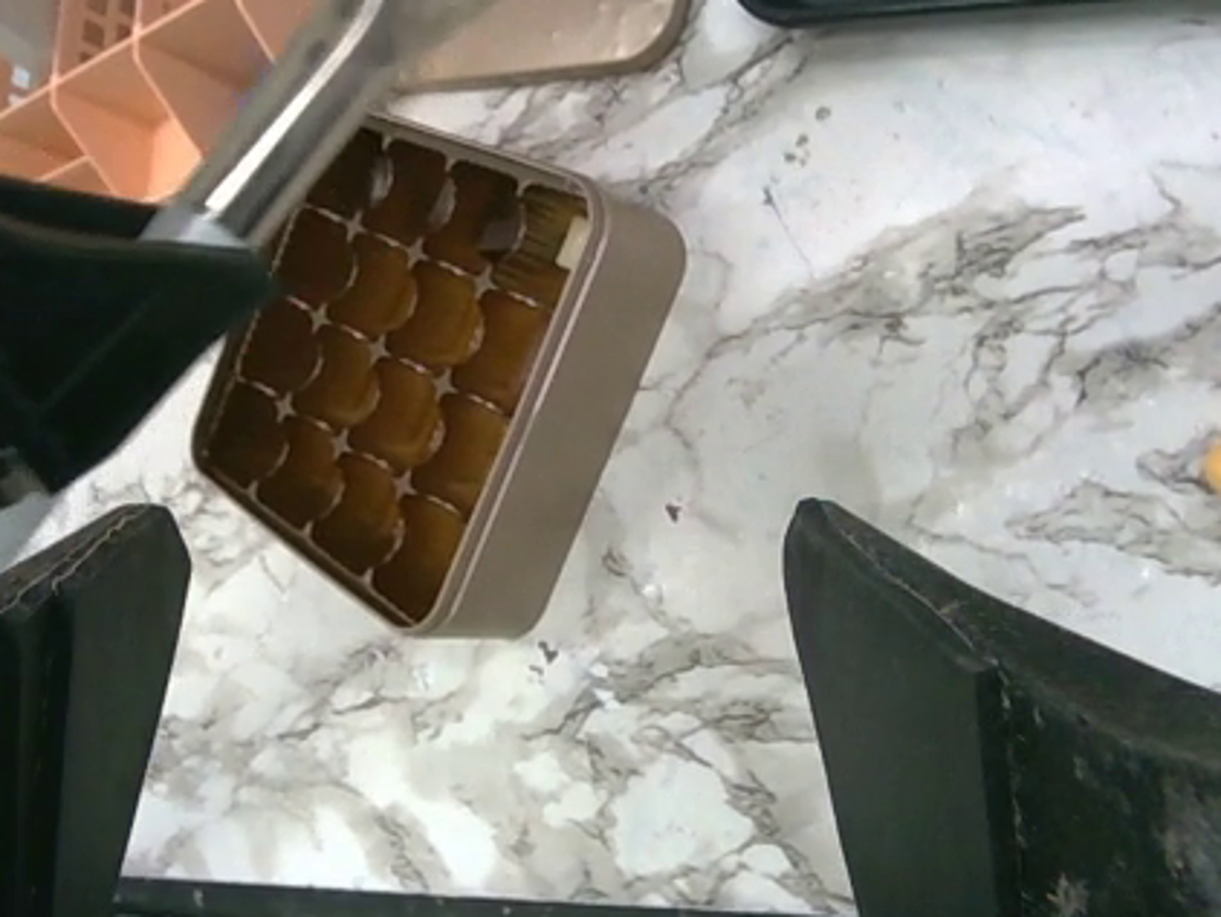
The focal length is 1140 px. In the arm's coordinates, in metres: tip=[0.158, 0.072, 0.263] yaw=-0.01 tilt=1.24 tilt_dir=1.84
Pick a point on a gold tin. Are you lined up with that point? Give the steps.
Gold tin: at (588, 377)
Going straight down, the gripper lands at: (1047, 618)
Gap right in the image ≈ -0.142 m
Gap up in the image ≈ 0.095 m
Image right, in the arm's axes = (cos(yaw), sin(yaw)) = (cos(-0.01), sin(-0.01)) = (1.000, -0.010)
Image up, in the arm's axes = (-sin(yaw), cos(yaw)) = (0.010, 1.000)
Move = gap right × image right + gap up × image up = -0.142 × (1.000, -0.010) + 0.095 × (0.010, 1.000) = (-0.141, 0.096) m
New position = tip + move = (0.158, 0.072) + (-0.141, 0.096) = (0.017, 0.168) m
Distance to move = √((-0.141)² + 0.096²) = 0.171 m
Lined up (within 0.02 m)? 0.171 ≥ 0.02, so no
